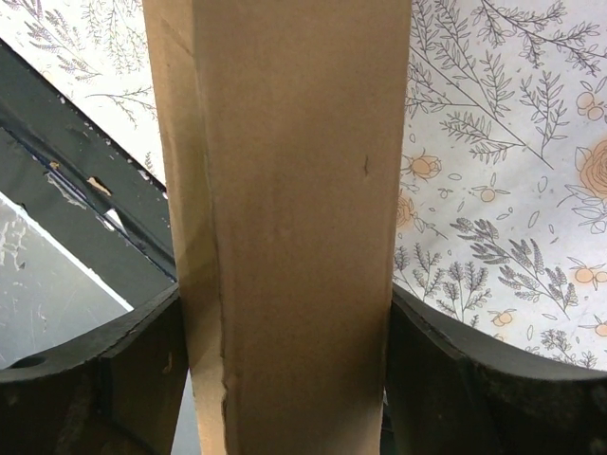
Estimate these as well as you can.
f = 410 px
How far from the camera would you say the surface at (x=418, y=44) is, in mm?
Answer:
260 millimetres
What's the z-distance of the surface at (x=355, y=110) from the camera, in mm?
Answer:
98 millimetres
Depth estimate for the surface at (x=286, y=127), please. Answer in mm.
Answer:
94 millimetres
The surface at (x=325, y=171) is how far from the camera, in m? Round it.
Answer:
0.10 metres
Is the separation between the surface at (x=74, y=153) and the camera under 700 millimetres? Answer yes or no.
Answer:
yes
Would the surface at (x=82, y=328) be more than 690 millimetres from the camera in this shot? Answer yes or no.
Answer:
no
